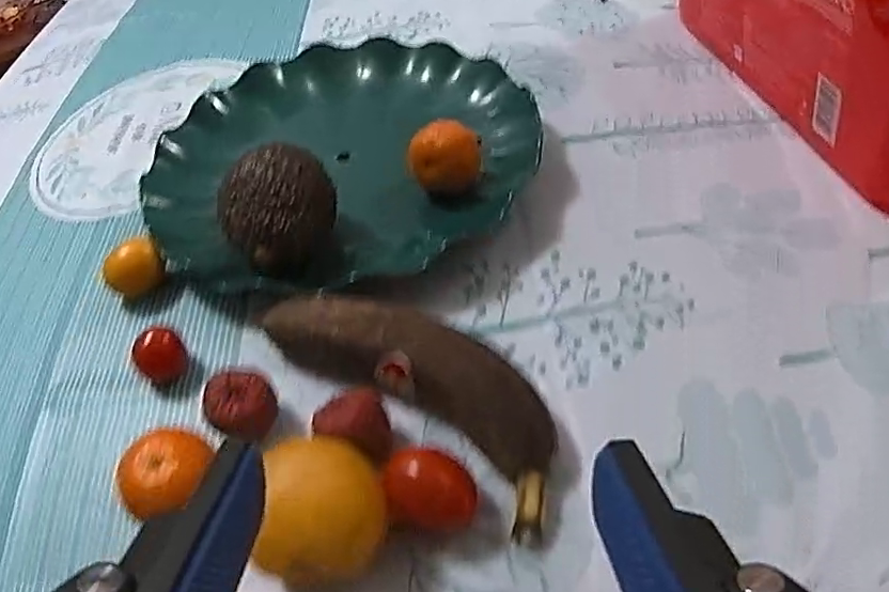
Q1. To widen the gap between the smaller orange at (161, 470) and the long brown banana at (416, 374) by nudging only the long brown banana at (416, 374), which side of the long brown banana at (416, 374) do you touch, right or left, in the camera's view?
A1. left

Q2. To crop the red package at (800, 48) out of this picture while leaving the red tomato at (432, 488) in, which edge, right or left, should the crop come from?
A2. right

Q3. In a left-right flipped copy of this picture, which side would the smaller orange at (161, 470) be on relative to the red package at (800, 48), left or right?
A3. right

Q4. Suppose the picture is drawn on a screen starting at its bottom row. Which shows up first, the large yellow-orange citrus at (320, 524) or the dark avocado at (277, 208)?
A4. the large yellow-orange citrus

Q5. Adding atmospheric haze in post, where far objects fade toward gray, which of the red package at (800, 48) or the smaller orange at (161, 470) would fade more toward gray?
A5. the red package

